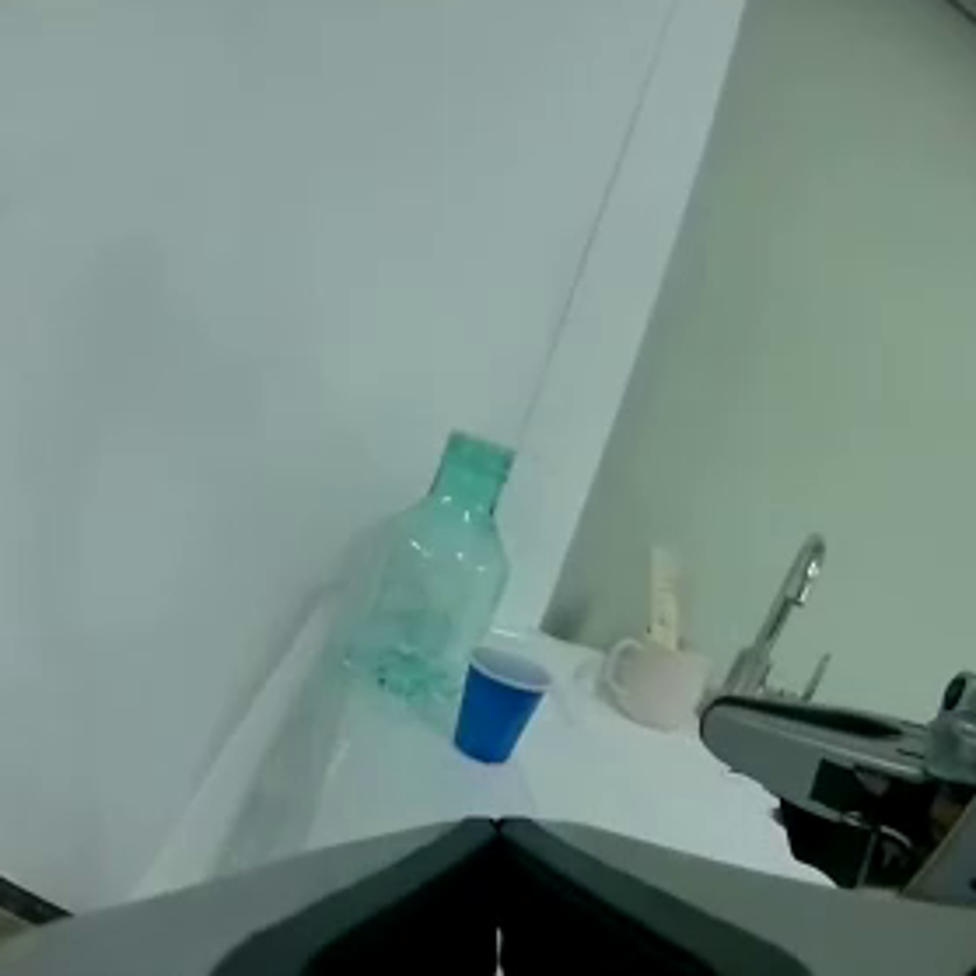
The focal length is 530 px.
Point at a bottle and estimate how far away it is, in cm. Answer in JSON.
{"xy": [439, 575], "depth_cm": 45.0}
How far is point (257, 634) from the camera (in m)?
0.603
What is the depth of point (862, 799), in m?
0.168
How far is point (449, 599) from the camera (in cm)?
45.7
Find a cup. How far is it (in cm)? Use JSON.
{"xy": [501, 694], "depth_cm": 38.8}
